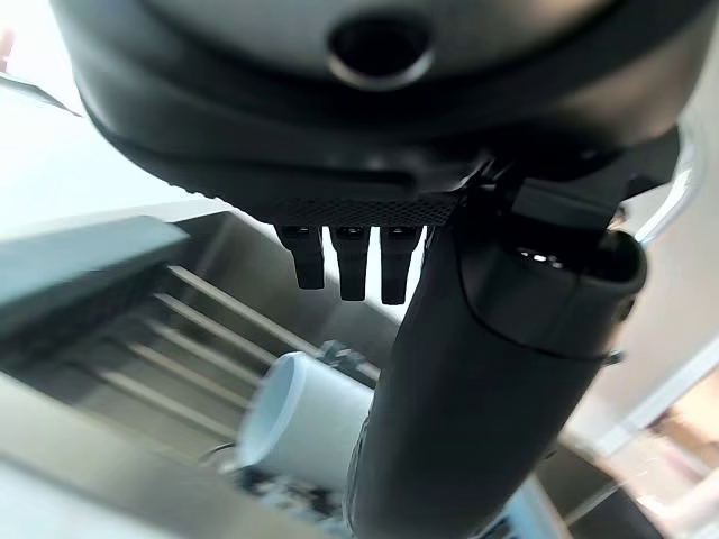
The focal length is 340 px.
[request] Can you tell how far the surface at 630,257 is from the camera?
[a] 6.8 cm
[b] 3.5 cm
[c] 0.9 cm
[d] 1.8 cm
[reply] a
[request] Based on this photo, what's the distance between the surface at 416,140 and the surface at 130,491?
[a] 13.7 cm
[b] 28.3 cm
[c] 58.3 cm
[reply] a
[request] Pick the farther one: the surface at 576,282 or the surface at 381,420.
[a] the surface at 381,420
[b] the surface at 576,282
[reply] a
